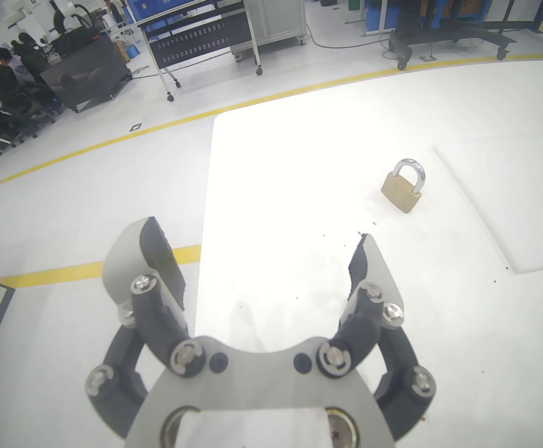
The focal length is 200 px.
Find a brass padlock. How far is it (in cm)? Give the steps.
Pixel: (398, 190)
Endpoints: (390, 172), (421, 195)
Apparent size = sqrt((421 - 390)^2 + (195 - 172)^2) = 39 px
Real size ≈ 4.2 cm
Distance from the camera = focal length * real size / apparent size = 200 * 4.2 / 39 = 21.5 cm
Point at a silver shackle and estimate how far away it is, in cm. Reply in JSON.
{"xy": [413, 163], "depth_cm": 20.7}
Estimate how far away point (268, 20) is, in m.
2.422
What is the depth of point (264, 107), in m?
0.439
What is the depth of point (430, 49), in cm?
187.5
